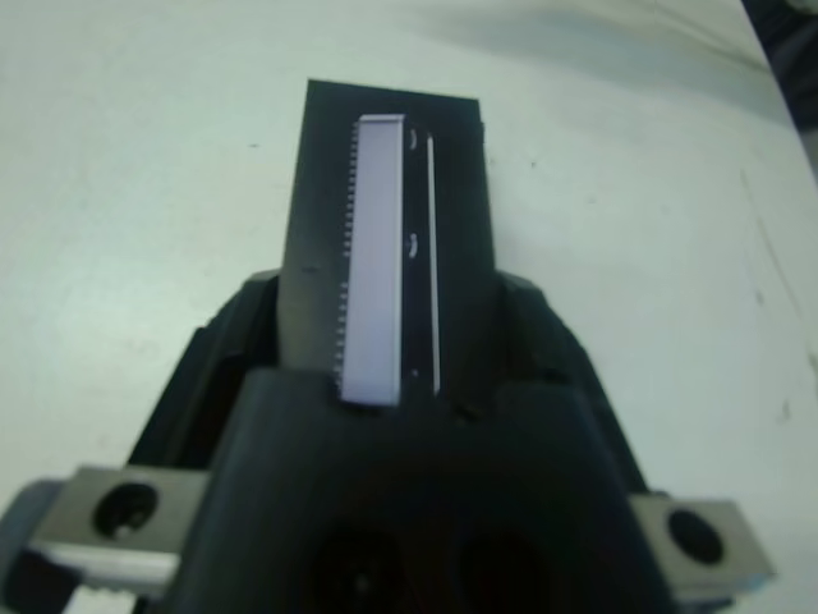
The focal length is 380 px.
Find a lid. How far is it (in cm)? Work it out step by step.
Pixel: (391, 248)
Edge pixels: (287, 241), (492, 257)
Span in the image = sqrt((492 - 287)**2 + (257 - 241)**2) = 206 px
Actual span ~ 5.5 cm
Depth = focal length * actual span / span in the image = 380 * 5.5 / 206 = 10.1 cm
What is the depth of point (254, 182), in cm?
15.2
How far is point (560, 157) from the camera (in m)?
0.180
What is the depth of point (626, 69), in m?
0.211
